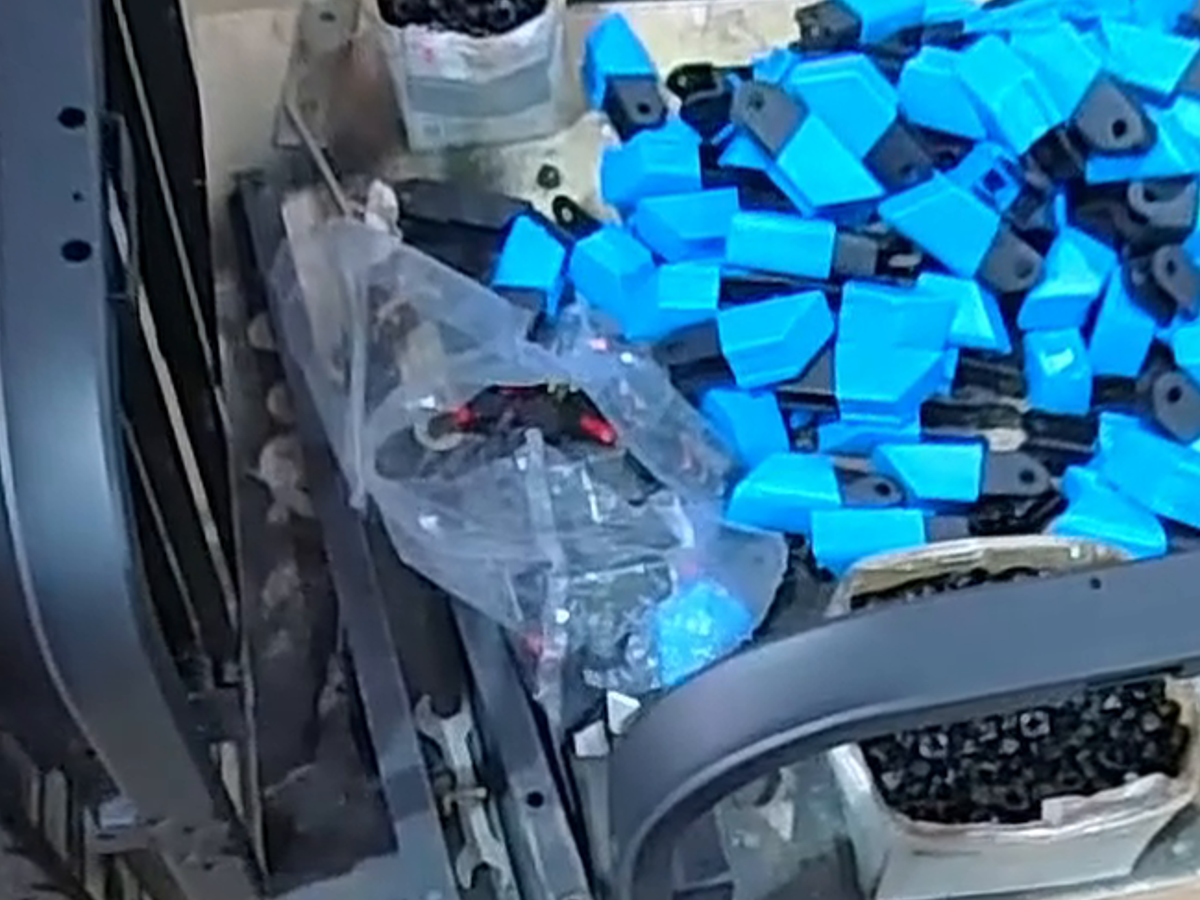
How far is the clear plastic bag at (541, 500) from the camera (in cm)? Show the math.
Edges: (286, 200), (719, 660)
Actual size across the line of sight: about 31.2 cm
Size in the image = sqrt((719 - 286)^2 + (660 - 200)^2) = 632 px
Focal length: about 1400 px
Distance from the camera = focal length * actual size / size in the image = 1400 * 31.2 / 632 = 69.1 cm
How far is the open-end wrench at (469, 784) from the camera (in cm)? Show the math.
Edges: (424, 698), (472, 885)
Actual size across the line of sight: about 9.0 cm
Size in the image = sqrt((472 - 424)^2 + (885 - 698)^2) = 193 px
Distance from the camera = focal length * actual size / size in the image = 1400 * 9.0 / 193 = 65.3 cm
